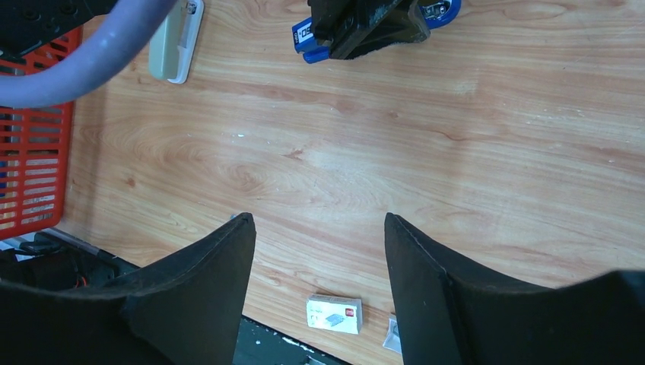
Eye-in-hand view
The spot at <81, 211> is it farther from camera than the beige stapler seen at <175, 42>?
yep
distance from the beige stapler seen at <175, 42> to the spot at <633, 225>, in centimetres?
46.9 centimetres
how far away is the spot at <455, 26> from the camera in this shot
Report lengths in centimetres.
28.8 centimetres
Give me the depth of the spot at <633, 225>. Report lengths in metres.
0.247 metres
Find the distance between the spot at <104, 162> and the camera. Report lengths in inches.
18.9 inches
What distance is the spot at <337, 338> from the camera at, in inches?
13.7 inches
